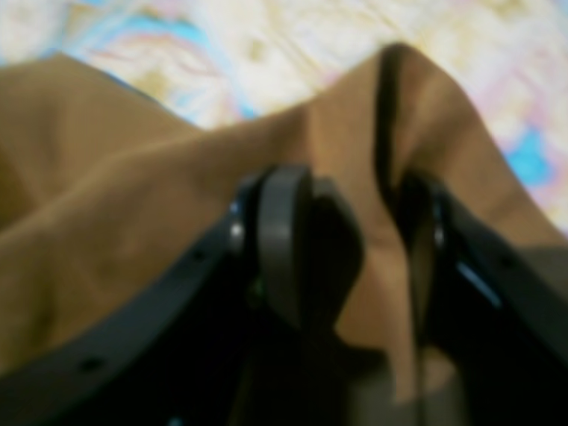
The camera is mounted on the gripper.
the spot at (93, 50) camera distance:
6.4 inches.
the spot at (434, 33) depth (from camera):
4.6 inches.
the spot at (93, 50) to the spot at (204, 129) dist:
2.3 inches.
